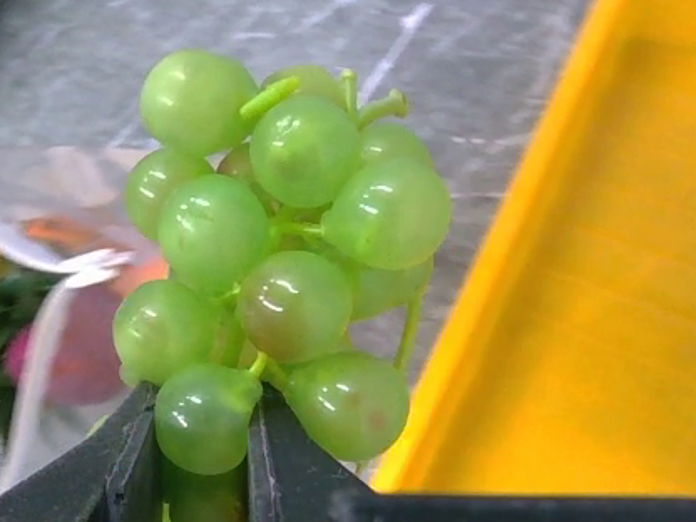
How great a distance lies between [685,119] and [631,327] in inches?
4.68

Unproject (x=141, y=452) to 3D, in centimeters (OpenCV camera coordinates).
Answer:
(-2.9, 2.7, 9.8)

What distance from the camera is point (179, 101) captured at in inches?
5.06

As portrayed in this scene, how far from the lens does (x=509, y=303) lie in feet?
1.370

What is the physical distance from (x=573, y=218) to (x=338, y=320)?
331 millimetres

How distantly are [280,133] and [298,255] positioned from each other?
0.020 metres

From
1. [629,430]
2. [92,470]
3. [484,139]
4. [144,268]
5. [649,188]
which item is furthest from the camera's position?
[484,139]

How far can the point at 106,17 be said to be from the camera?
0.551 metres

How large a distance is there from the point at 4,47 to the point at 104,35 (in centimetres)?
9.7

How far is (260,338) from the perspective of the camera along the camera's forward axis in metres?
0.121

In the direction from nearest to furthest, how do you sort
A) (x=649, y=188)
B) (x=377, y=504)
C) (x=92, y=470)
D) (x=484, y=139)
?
(x=377, y=504) < (x=92, y=470) < (x=649, y=188) < (x=484, y=139)

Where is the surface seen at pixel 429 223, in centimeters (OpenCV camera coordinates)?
(1.2, -0.6, 12.0)

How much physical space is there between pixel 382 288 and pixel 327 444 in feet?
0.093

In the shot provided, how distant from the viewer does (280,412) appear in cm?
11.7

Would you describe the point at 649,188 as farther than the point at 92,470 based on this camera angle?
Yes

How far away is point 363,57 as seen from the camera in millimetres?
489

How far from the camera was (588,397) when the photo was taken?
39.9 centimetres

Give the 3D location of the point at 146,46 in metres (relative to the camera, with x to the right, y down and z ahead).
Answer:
(-0.151, -0.160, 0.534)

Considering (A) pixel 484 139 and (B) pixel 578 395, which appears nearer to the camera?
(B) pixel 578 395

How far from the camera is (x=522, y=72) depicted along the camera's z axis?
461 mm

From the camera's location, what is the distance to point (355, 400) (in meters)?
0.121

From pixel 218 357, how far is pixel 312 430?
22 mm

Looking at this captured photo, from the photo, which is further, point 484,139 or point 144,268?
point 484,139
